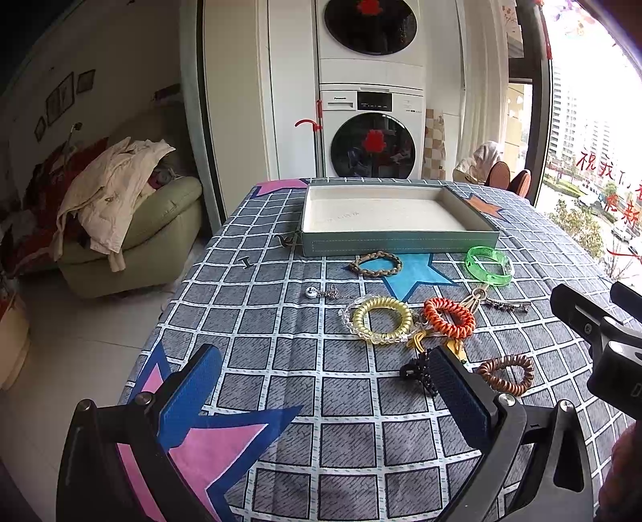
measured depth of the small silver earring located at column 311, row 292 (centimetres): 25.8
measured depth of the tiny pin located at column 245, row 262 (centimetres): 32.4
measured depth of the empty teal tray located at column 397, row 243 (centimetres): 30.4
